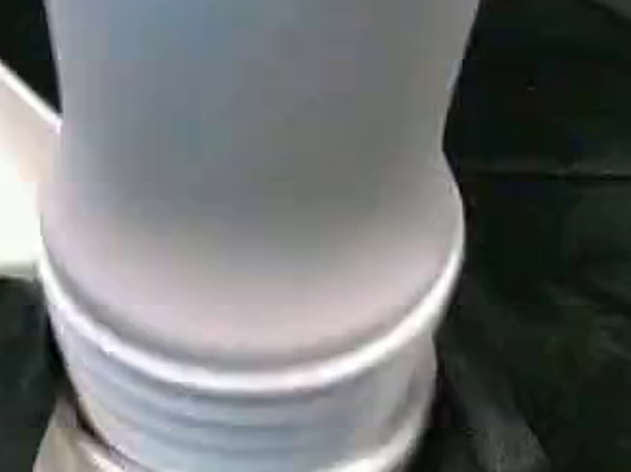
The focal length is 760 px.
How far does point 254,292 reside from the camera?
65 mm

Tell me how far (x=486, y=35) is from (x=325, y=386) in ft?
0.78

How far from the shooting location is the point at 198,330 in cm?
6.7

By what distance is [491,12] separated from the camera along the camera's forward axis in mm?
301

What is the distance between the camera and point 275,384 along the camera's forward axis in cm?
6.9

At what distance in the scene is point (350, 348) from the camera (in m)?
0.07

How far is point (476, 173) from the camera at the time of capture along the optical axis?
21.5 centimetres

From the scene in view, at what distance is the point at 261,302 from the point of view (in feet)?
0.21

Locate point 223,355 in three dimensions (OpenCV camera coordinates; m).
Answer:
(-0.008, 0.011, 0.068)

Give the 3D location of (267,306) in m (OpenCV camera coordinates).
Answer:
(-0.004, 0.006, 0.066)

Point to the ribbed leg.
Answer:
(250, 169)

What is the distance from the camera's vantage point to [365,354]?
0.07 metres
